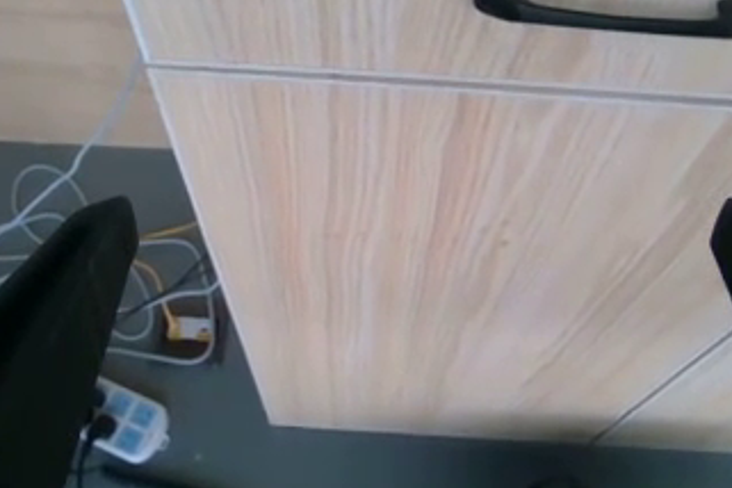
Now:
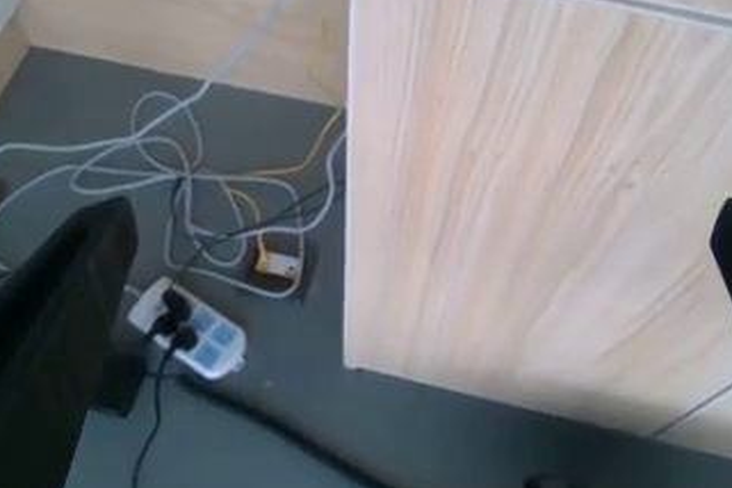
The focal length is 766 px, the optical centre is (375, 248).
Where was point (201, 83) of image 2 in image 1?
[80, 149]
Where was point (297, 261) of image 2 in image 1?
[208, 321]
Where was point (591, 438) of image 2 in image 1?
[534, 453]
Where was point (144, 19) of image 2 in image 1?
[5, 94]
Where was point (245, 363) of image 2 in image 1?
[169, 440]
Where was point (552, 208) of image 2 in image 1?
[435, 271]
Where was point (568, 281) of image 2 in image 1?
[471, 329]
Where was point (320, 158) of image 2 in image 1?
hidden
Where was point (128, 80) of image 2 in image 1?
[2, 158]
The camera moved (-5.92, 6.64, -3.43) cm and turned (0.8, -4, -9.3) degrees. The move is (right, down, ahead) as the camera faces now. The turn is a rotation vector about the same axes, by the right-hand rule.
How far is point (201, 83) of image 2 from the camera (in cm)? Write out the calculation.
Match in image 1: (80, 149)
Lens distortion: small
Corrected for the turn = (80, 149) rotated by (-0.8, 4, 9.3) degrees = (159, 121)
Disparity in x = 159 − 201 = -42 px
Pixels from centre = 159 − 375 = -216 px
Depth = (focal length × move right − pixels from centre × move ahead) / disparity = (766 × (-5.92) − (-216) × (-3.43)) / (-42) = (-4534.72 − 740.88) / (-42) = -5275.6 / (-42) = 125.6 cm
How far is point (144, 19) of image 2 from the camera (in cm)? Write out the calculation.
Match in image 1: (5, 94)
Lens distortion: small
Corrected for the turn = (5, 94) rotated by (-0.8, 4, 9.3) degrees = (97, 58)
Disparity in x = 97 − 144 = -47 px
Pixels from centre = 97 − 375 = -278 px
Depth = (focal length × move right − pixels from centre × move ahead) / disparity = (766 × (-5.92) − (-278) × (-3.43)) / (-47) = (-4534.72 − 953.54) / (-47) = -5488.26 / (-47) = 116.8 cm
